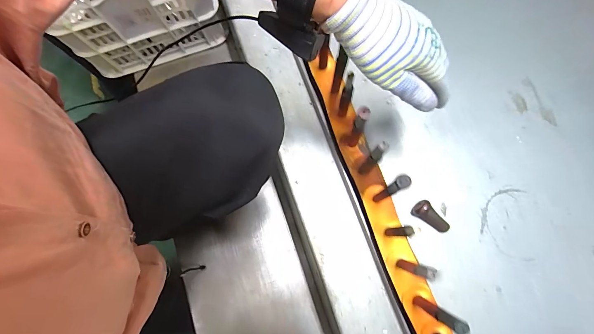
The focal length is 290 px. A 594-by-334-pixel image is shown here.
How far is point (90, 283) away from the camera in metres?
0.229

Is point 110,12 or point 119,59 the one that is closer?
point 110,12

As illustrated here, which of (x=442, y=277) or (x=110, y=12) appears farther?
(x=110, y=12)

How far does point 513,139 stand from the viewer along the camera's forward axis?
19.80 inches

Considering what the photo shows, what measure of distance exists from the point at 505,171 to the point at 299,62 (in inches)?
15.82

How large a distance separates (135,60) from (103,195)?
0.577 m

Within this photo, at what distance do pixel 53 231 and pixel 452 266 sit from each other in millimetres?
500

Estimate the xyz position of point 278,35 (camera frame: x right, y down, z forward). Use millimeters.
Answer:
(-20, -142, 312)

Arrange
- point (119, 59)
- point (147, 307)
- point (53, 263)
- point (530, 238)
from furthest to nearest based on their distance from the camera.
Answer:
point (119, 59) > point (530, 238) > point (147, 307) > point (53, 263)

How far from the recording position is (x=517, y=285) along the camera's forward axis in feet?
1.464

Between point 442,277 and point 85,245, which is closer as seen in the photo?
point 85,245

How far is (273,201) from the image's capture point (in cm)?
67.3

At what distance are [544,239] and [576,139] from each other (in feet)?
0.655

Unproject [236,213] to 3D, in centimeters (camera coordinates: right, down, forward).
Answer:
(-14.1, 11.0, 67.9)

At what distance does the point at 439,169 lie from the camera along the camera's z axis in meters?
0.491

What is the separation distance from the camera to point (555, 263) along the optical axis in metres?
0.452

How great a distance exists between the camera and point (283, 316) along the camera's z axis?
598 millimetres

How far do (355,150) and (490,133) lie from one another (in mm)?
246

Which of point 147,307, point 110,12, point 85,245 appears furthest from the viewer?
point 110,12

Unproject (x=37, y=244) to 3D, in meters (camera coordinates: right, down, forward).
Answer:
(-0.167, 0.050, 0.185)

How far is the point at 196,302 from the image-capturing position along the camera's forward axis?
611 mm

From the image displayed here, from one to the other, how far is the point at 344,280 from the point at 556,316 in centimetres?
31.8

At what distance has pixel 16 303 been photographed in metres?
0.168
